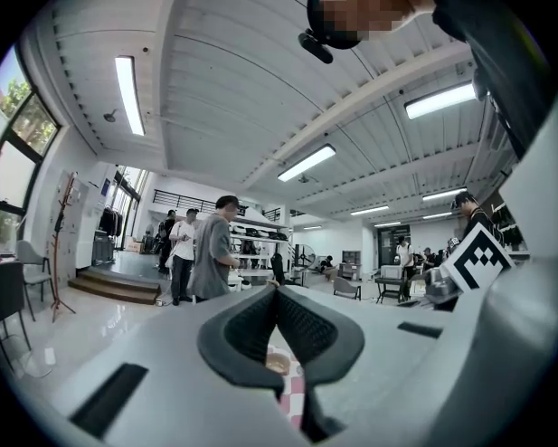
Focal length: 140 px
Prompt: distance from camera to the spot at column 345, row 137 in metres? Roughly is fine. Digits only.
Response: 1.8

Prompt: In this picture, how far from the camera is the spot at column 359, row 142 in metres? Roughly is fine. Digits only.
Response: 1.8

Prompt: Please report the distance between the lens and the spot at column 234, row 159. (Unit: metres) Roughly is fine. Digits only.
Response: 2.5

